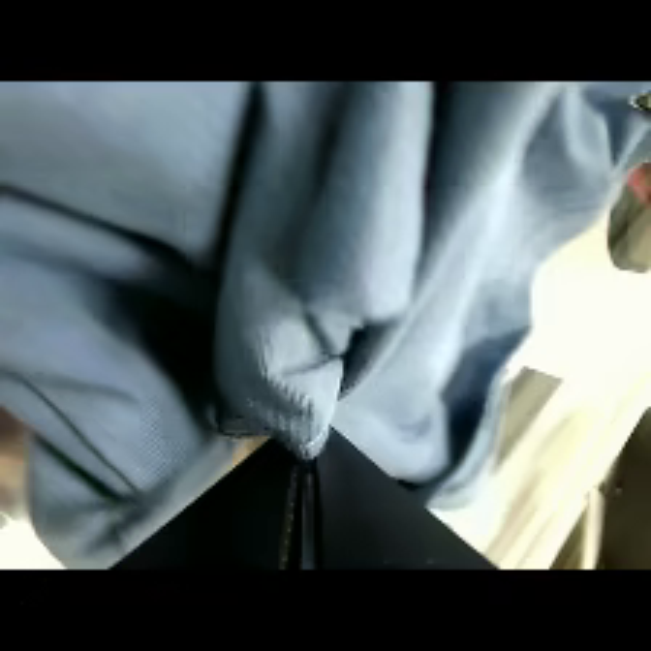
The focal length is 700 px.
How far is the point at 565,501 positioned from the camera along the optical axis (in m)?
0.48

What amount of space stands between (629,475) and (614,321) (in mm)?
115

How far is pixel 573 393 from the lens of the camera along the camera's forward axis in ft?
1.49

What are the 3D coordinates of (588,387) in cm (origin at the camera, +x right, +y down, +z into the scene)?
(19.4, 3.5, 47.5)

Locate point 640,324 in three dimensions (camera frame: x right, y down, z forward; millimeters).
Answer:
(255, -10, 527)

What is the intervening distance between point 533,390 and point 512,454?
4.0cm

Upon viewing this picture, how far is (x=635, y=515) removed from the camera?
0.51 m

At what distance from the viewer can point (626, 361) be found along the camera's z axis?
52.6 cm

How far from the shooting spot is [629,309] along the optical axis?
1.642ft

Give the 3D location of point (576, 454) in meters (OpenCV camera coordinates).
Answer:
(0.188, 0.081, 0.480)

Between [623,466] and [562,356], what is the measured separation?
5.26 inches

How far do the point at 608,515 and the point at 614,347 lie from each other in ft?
0.42

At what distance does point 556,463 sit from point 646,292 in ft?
0.51

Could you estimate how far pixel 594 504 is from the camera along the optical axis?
19.91 inches

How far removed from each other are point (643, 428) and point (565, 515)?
94 mm

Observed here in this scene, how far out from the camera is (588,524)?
19.95 inches

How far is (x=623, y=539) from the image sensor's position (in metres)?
0.52

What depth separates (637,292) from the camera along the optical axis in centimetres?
50.4
